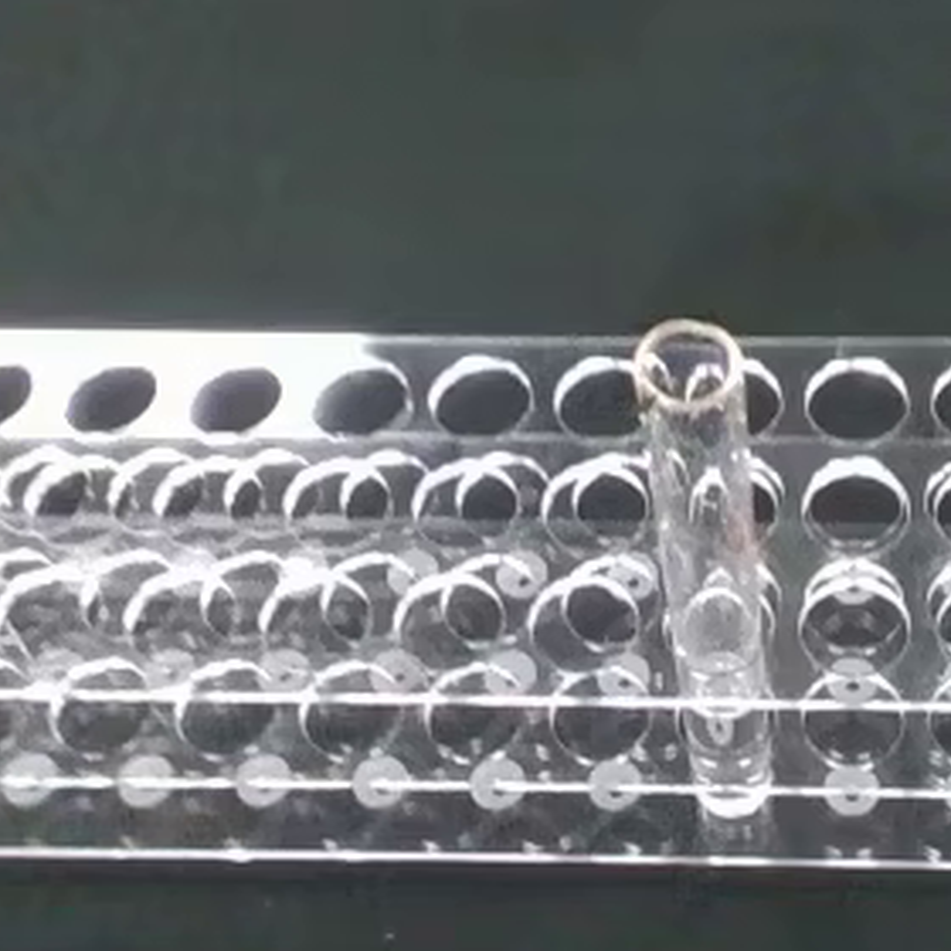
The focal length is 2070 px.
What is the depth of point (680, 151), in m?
0.526
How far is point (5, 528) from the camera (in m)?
0.411
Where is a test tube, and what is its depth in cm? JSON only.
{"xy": [694, 382], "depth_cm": 30.6}
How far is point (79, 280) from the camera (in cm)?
50.7
